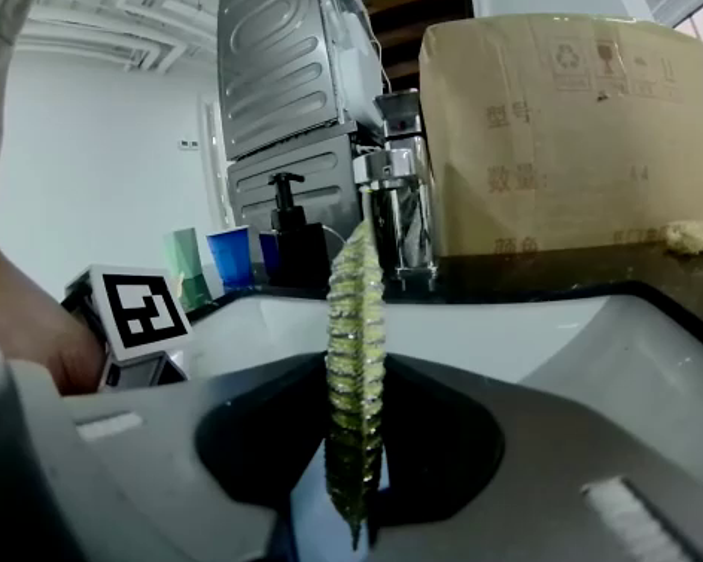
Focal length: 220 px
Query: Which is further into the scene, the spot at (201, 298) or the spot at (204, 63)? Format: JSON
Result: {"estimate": "spot at (204, 63)"}
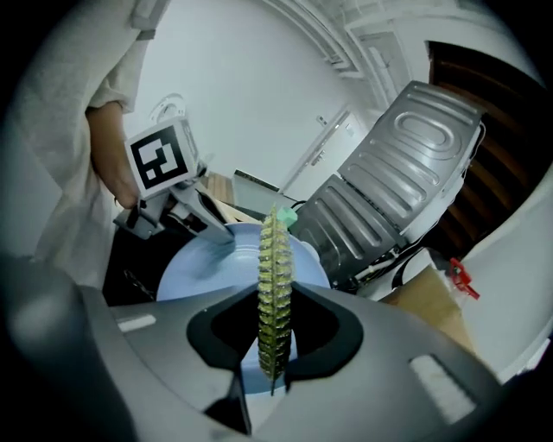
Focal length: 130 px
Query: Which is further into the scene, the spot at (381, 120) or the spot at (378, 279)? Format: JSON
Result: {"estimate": "spot at (378, 279)"}
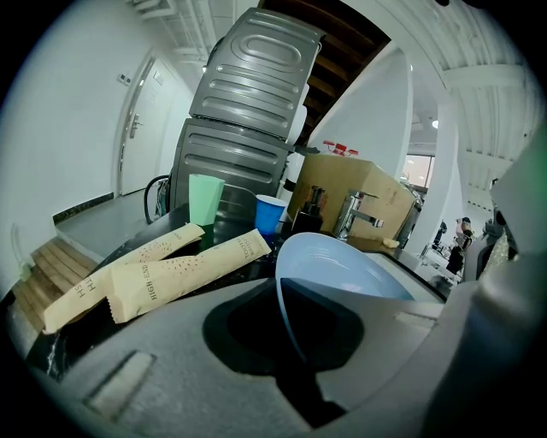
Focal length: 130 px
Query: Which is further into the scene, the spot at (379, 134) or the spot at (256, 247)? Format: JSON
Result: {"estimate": "spot at (379, 134)"}
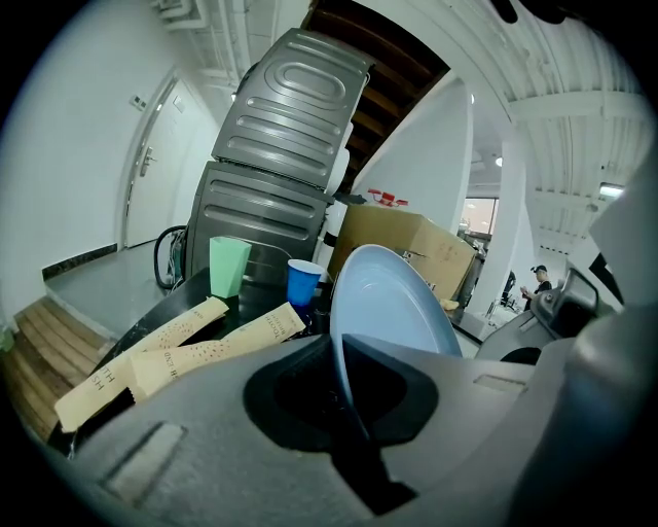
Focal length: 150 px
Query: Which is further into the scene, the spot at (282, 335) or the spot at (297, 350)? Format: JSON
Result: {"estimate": "spot at (282, 335)"}
